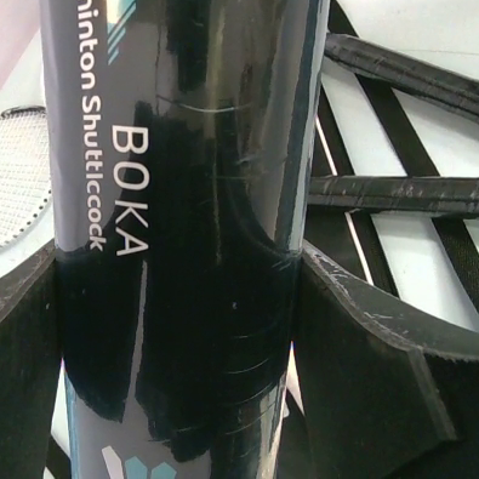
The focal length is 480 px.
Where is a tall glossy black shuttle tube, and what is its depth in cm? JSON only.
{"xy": [186, 3], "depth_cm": 8.4}
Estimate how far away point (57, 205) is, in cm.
11.2
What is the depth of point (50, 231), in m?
0.490
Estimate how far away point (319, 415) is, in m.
0.109
